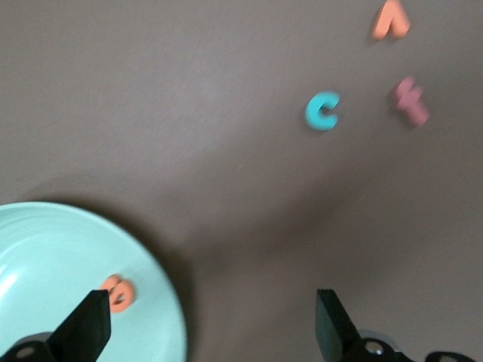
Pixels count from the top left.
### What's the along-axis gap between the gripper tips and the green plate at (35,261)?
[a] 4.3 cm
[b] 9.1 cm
b

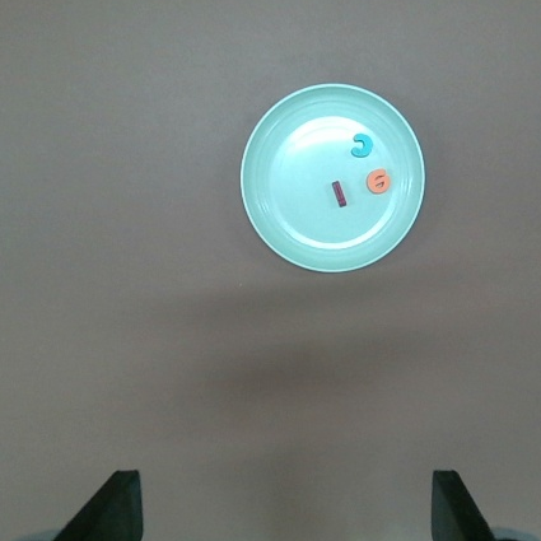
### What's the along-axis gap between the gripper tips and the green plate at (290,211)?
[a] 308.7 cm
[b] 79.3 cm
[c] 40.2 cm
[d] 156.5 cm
c

